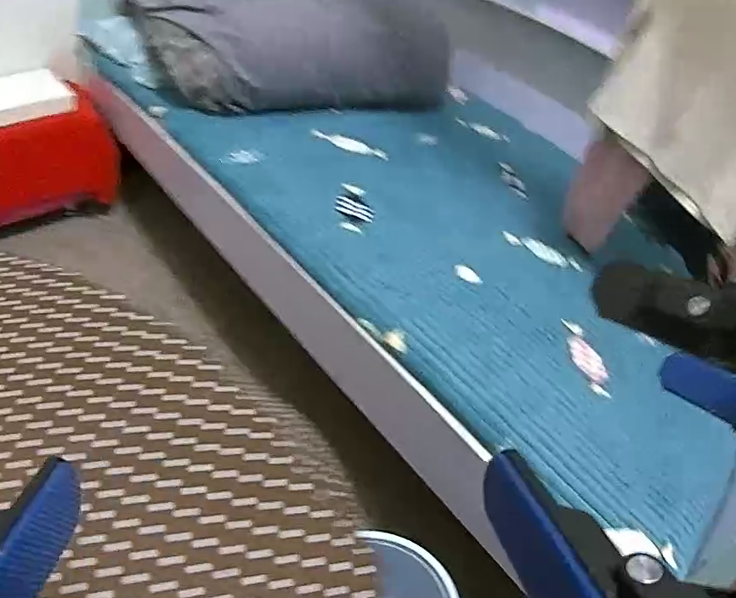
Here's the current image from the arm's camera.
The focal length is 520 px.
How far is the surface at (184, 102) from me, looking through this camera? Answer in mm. 1129 mm
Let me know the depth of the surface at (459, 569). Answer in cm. 94.5 cm
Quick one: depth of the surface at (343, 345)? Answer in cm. 82.1 cm
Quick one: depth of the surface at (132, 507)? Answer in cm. 19.9 cm
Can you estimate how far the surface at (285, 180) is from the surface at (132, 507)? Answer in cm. 87.0 cm
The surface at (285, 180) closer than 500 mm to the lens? No
